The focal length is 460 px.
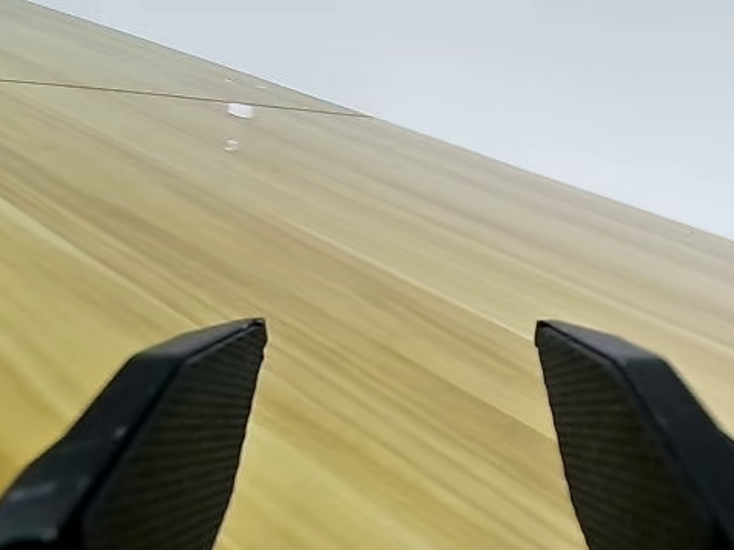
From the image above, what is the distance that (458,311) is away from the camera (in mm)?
262

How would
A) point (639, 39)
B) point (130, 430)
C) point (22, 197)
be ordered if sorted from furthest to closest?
point (639, 39) → point (22, 197) → point (130, 430)

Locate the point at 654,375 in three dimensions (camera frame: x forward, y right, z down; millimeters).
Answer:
(65, 42, 15)

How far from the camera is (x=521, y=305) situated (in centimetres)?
28.8

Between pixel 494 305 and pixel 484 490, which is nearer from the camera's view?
pixel 484 490

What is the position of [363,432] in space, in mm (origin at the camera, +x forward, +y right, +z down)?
(172, -1, 58)

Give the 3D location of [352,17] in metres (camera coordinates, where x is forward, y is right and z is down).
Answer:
(0.605, -0.018, -0.331)

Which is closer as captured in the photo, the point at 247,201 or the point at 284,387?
the point at 284,387

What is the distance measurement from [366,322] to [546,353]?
0.147 meters

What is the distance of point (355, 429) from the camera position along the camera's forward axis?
17.3 cm

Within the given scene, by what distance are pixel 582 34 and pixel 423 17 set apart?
0.612 feet

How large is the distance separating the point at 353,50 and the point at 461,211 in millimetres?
324

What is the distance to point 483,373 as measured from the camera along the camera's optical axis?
0.711 feet

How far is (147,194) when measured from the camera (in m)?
0.299

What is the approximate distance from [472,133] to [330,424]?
19.91 inches

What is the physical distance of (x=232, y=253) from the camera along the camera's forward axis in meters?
0.263

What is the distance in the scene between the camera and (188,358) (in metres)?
0.073

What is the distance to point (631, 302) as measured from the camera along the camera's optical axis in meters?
0.327

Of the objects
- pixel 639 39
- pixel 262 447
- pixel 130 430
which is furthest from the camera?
pixel 639 39

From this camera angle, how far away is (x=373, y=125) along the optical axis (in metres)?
0.645

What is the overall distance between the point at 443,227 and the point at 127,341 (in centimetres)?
25.2

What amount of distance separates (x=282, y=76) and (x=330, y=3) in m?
0.117

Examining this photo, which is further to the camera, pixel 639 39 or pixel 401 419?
pixel 639 39
